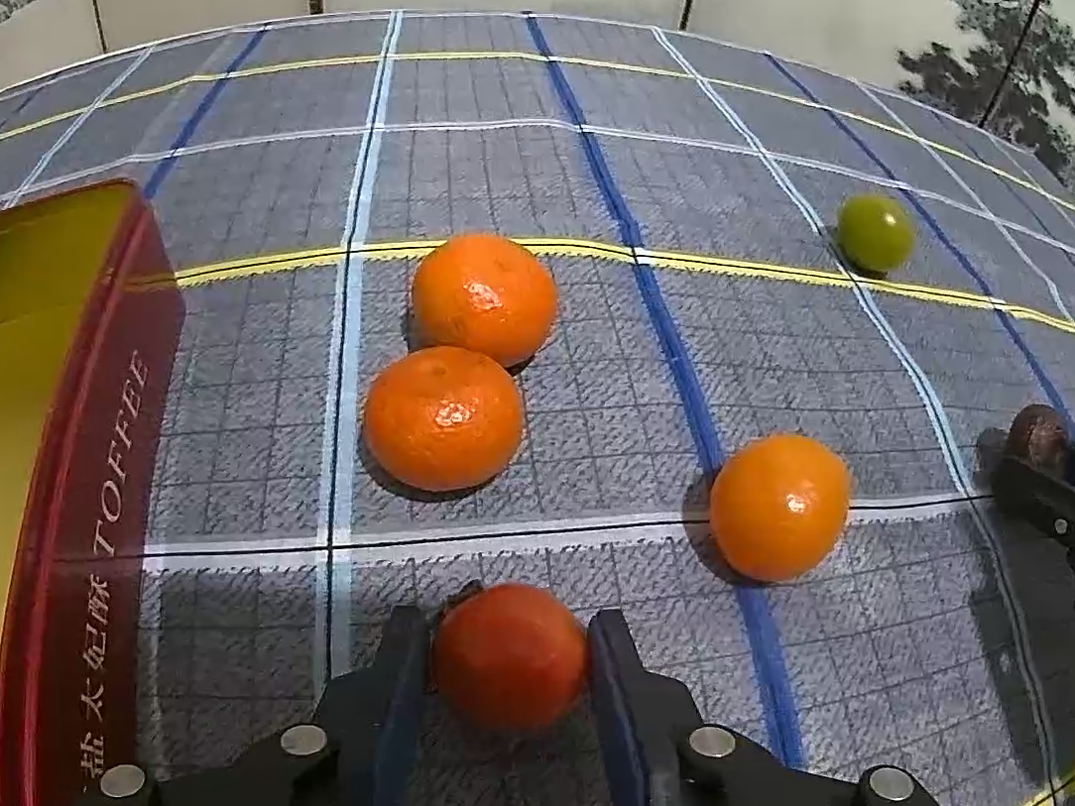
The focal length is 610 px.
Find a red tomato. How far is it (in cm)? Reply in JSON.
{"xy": [510, 655], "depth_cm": 10.8}
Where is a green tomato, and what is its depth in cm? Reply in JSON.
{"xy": [874, 226], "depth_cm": 21.1}
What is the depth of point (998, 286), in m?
0.250
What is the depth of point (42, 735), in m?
0.077
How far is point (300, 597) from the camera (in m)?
0.138
